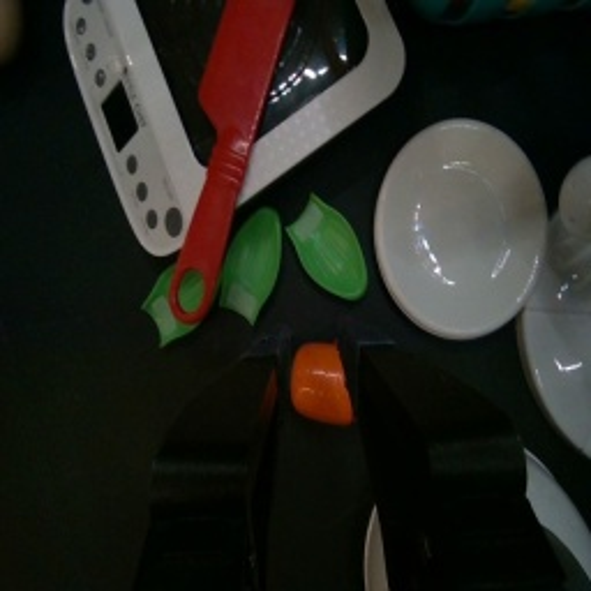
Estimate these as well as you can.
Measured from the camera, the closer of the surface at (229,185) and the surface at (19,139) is the surface at (229,185).
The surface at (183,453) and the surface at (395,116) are 22.1 centimetres apart.
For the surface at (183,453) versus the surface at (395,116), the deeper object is the surface at (395,116).
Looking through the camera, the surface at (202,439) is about 7.4 centimetres away.
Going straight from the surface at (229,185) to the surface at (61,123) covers 15.4 centimetres.
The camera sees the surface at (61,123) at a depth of 26.8 centimetres.
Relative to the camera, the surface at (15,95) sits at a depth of 27.3 centimetres.
